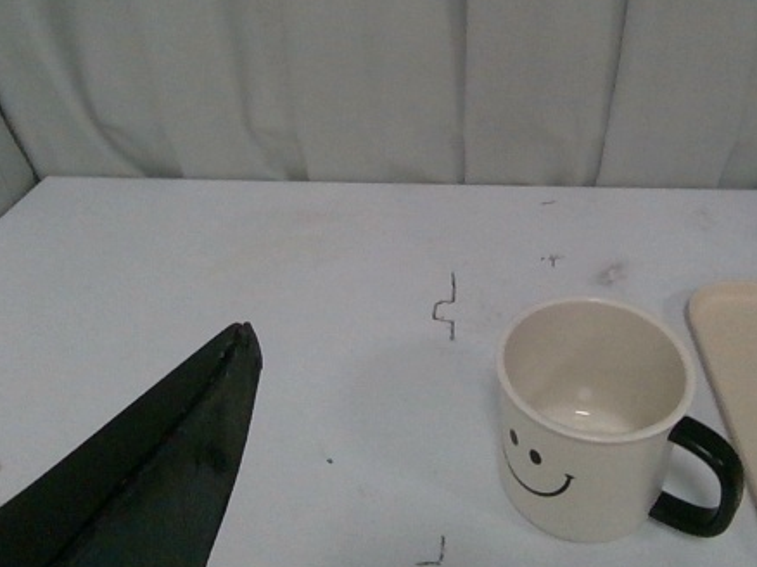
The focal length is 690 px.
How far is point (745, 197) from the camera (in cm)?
61.6
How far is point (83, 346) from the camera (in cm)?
46.3
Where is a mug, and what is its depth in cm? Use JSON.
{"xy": [595, 377], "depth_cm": 39.6}
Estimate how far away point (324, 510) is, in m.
0.359
